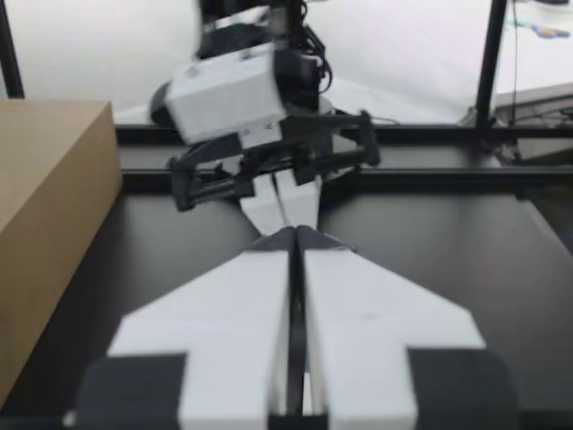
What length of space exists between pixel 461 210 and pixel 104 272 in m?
0.43

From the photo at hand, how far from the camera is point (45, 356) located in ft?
1.62

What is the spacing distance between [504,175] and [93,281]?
1.755 ft

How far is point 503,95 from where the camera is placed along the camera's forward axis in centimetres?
103.7

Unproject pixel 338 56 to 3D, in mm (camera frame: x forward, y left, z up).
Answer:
(1028, -62, 279)

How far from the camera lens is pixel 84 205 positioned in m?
0.62

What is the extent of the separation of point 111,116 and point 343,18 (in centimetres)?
46.4

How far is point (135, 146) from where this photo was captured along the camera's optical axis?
87.3 cm

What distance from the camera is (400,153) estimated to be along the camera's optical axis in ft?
2.82

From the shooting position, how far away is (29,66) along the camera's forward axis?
907mm

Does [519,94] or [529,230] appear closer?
[529,230]

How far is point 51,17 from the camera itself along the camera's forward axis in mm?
886

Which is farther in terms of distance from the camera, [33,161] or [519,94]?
[519,94]

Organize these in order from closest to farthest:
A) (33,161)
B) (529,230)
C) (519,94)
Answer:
(33,161) < (529,230) < (519,94)

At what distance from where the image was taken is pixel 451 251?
2.086 feet

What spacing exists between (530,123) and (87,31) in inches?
28.65

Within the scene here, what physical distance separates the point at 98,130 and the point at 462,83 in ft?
1.99

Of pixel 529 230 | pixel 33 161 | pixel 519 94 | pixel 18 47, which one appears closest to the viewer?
pixel 33 161

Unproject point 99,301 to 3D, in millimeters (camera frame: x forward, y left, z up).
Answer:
(558, 200, -88)

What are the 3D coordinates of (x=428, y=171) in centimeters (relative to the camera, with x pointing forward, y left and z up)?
(77.6, -16.8, 5.5)

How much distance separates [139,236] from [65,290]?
111mm

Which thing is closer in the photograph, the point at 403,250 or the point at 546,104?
the point at 403,250

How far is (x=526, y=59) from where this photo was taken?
124.4 cm
